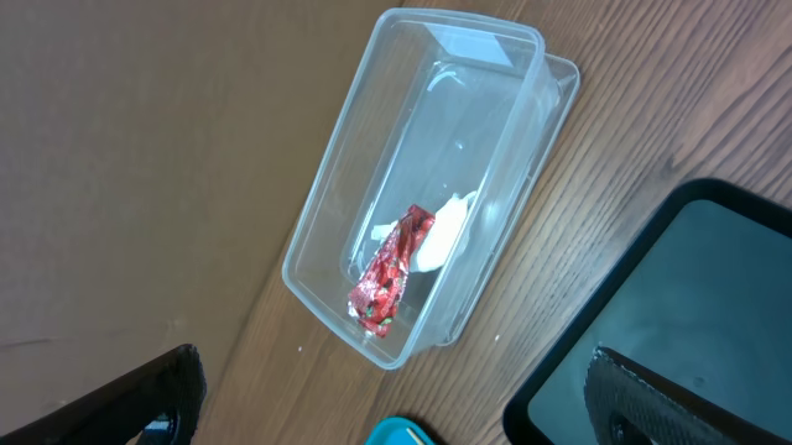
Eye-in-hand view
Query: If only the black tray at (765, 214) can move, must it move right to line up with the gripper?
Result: nope
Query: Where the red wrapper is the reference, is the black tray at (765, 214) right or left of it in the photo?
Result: right
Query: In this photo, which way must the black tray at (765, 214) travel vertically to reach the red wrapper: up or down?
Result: down
